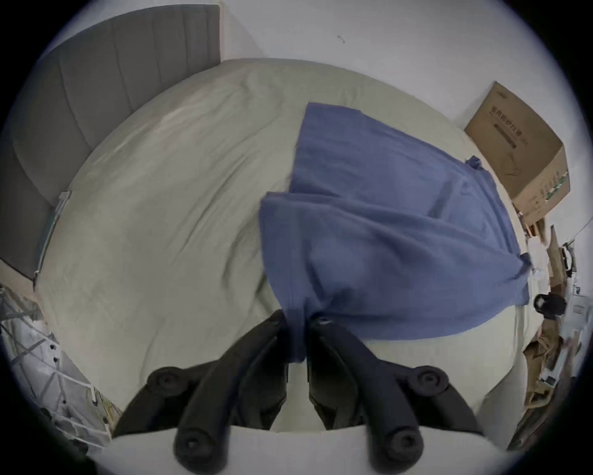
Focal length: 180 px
Q1. Camera-to-point at x=329, y=176 range?
A1. Approximately 7.4 inches.

Q2. Find the distance between the point at x=372, y=181 and the camera.
A2. Approximately 7.7 inches.

Q3. Could you check if the point at x=225, y=157 is closer to the camera than 2.9 inches? (yes/no)
A3. No.

